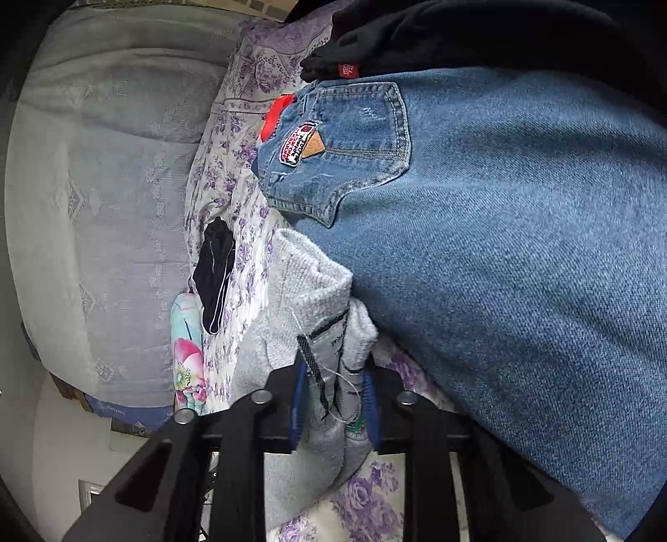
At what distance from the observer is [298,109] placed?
0.204m

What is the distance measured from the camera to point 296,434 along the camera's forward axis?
0.068 metres

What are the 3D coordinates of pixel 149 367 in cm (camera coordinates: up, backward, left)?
(-43.8, -103.3, 97.3)

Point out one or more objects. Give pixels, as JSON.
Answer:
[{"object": "sweatpants", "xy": [308, 292]}]

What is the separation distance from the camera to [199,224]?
671 millimetres

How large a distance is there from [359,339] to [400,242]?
38 mm

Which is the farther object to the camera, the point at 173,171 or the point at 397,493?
the point at 173,171

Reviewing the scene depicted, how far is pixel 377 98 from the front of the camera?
120 mm

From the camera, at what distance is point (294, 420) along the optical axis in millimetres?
72

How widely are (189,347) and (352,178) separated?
0.845 metres

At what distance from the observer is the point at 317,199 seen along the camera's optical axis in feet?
0.468

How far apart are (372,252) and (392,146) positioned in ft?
0.207

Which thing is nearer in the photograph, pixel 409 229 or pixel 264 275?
pixel 409 229

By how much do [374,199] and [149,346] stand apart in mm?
1308

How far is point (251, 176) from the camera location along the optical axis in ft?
1.709

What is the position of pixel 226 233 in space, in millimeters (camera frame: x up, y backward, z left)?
(117, -553, 253)

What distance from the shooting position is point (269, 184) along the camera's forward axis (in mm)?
198

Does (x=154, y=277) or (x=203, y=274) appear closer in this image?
(x=203, y=274)
